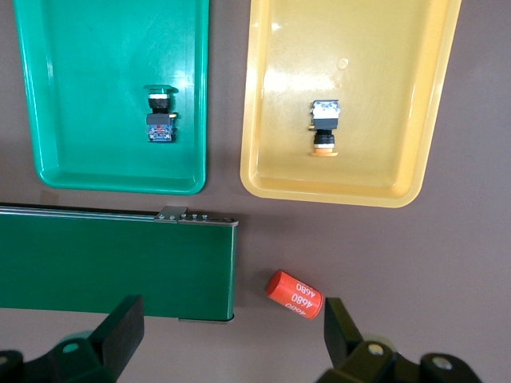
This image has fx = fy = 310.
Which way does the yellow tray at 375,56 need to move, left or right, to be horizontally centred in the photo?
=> left
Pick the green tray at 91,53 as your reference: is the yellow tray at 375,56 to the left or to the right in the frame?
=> right
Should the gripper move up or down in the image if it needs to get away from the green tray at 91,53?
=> down
